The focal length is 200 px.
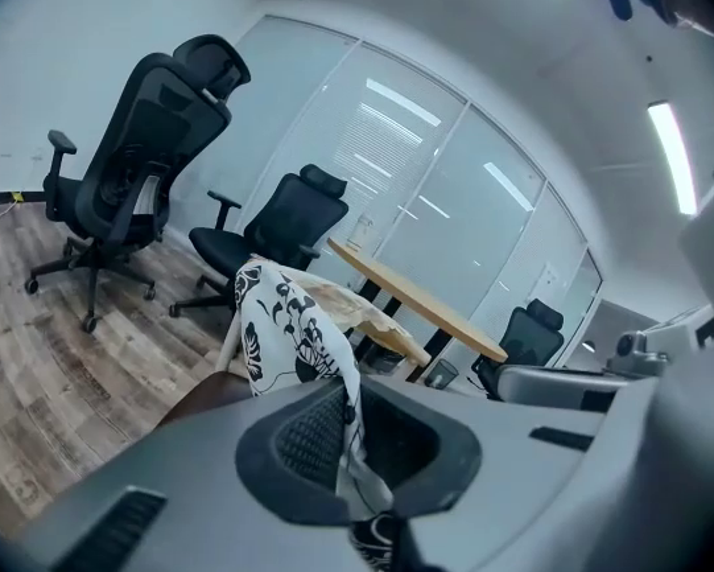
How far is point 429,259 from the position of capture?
5.056 feet

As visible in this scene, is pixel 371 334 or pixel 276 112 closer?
pixel 371 334

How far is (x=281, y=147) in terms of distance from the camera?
1.245 m

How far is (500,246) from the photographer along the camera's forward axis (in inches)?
60.61

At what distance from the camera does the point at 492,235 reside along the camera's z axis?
1511 millimetres

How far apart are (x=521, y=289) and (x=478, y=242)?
29.15 inches

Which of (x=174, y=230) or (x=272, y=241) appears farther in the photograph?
(x=174, y=230)

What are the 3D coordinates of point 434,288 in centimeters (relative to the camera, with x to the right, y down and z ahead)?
(64.8, 2.6, 161.0)

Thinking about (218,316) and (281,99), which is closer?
(218,316)

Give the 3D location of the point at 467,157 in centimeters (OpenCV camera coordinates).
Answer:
(91.6, -102.2, 132.9)

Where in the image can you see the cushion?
[284, 328]

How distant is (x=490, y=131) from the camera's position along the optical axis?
1.263 m

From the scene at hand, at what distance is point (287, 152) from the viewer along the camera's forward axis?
126.0cm

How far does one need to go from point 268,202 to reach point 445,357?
2005 mm

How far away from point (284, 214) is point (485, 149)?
170.0 centimetres

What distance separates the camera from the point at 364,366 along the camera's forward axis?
1507mm

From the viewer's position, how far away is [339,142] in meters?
1.267

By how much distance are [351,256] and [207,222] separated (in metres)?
1.514
